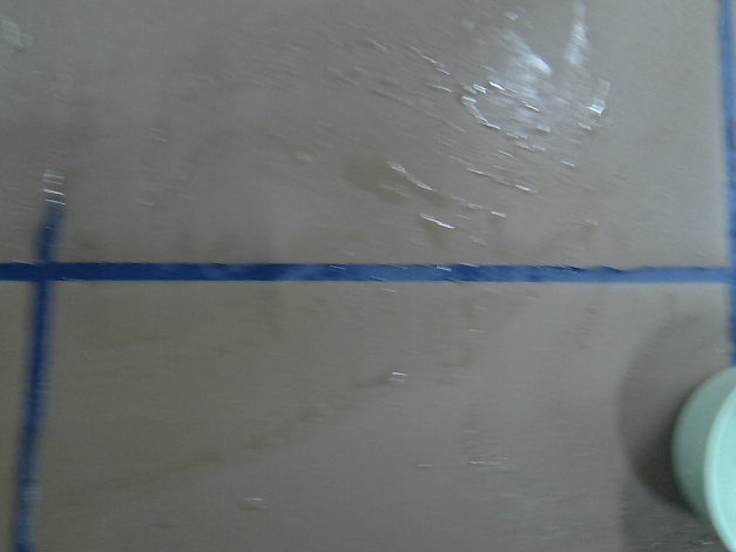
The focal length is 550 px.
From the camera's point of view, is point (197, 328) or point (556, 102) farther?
point (556, 102)

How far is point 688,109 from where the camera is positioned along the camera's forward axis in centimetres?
33.6

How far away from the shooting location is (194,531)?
29.1 cm

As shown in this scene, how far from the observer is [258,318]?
302 mm

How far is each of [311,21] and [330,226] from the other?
119 mm

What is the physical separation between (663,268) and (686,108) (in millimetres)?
100

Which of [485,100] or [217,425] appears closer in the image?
[217,425]

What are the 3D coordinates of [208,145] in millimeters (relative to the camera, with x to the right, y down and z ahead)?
(-89, -73, 306)

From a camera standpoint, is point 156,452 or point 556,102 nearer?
point 156,452

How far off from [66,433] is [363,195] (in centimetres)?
20.5

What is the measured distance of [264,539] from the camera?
0.965 feet

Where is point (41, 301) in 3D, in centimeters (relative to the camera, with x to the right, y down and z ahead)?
(-17.5, 1.4, 29.1)

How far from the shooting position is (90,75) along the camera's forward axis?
0.993 feet

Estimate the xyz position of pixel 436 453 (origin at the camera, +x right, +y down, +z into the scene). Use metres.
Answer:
(0.038, 0.100, 0.306)

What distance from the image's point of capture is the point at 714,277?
33.0 centimetres

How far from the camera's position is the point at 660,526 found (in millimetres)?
316

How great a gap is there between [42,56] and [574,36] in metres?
0.31

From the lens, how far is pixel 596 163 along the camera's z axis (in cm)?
32.8

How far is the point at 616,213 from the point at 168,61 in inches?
10.79

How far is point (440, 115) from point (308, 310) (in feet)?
0.45

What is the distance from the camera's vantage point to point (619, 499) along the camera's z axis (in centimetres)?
31.5
